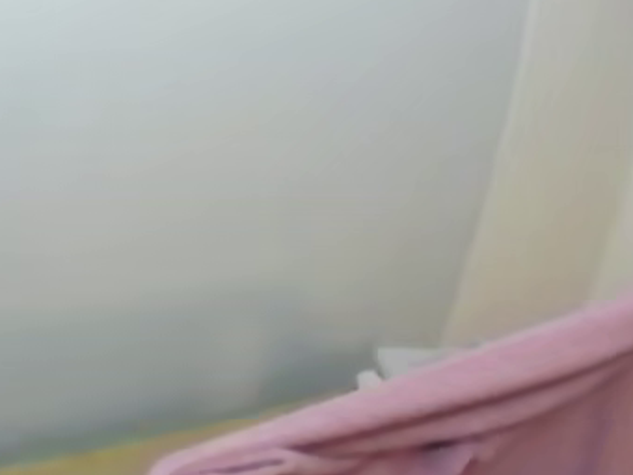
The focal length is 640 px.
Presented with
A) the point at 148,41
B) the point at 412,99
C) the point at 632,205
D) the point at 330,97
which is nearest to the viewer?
the point at 148,41

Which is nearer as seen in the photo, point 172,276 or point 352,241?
point 172,276

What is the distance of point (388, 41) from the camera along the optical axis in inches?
35.75

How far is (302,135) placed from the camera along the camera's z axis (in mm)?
874

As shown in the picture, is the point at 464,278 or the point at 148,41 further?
the point at 464,278

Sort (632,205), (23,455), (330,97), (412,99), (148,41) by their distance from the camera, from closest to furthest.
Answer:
(148,41)
(23,455)
(330,97)
(412,99)
(632,205)

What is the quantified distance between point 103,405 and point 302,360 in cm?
35.9

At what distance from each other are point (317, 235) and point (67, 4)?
50.5 centimetres

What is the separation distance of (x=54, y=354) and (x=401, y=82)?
63.3cm

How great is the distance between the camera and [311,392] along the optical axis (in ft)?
3.606

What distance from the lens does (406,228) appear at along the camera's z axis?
110.9cm

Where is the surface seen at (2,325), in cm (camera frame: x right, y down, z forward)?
(-36.0, 9.6, 67.4)

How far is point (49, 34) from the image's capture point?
59.8cm

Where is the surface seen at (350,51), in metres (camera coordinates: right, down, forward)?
(0.056, -0.258, 0.873)

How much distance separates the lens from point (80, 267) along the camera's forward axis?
0.720m

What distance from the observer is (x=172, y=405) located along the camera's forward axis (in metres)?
0.893

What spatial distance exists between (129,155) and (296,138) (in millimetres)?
247

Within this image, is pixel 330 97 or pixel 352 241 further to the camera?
pixel 352 241

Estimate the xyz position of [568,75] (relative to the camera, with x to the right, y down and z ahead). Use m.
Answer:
(0.467, -0.300, 1.084)

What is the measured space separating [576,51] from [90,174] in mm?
860

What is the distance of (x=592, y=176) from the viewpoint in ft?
3.928

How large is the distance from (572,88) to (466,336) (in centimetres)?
56.2

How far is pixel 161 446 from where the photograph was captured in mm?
856
